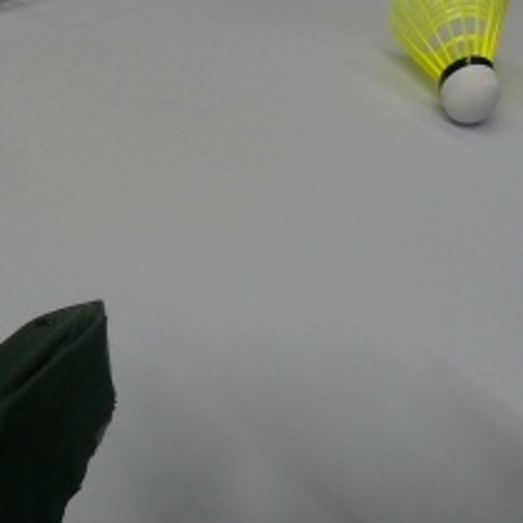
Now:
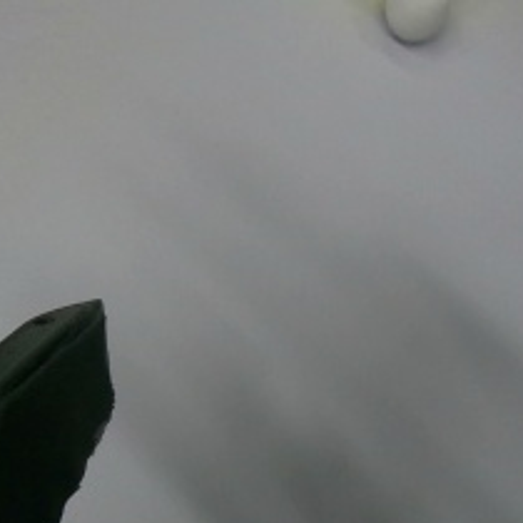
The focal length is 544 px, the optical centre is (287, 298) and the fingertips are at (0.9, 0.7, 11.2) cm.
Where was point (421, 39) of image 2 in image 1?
[475, 121]
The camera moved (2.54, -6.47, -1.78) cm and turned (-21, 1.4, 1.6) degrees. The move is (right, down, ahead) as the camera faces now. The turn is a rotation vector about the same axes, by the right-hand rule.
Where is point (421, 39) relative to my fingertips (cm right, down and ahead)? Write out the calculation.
Match in image 1: (475, 121)
Lens distortion: small
Without the rotation = (475, 121) rotated by (21, -1.4, -1.6) degrees = (491, -146)
Disparity in y = -146 - 39 = -185 px
Pixels from centre = -146 - 298 = -444 px
Depth = (focal length · move down - pixels from centre · move ahead) / disparity = (544 · (-6.47) - (-444) · (-1.78)) / (-185) = (-3519.68 - 790.32) / (-185) = -4310 / (-185) = 23.3 cm
Right of the camera = (x - centre x) · depth / focal length = (421 - 287) · 23.3 / 544 = 5.7 cm
Down from the camera = (y - centre y) · depth / focal length = (39 - 298) · 23.3 / 544 = -11.1 cm
Offset = (right, down, depth) - fingertips = (5.7, -11.1, 23.3) - (0.9, 0.7, 11.2) = (4.8, -11.8, 12.1) cm
Between the fingers? no
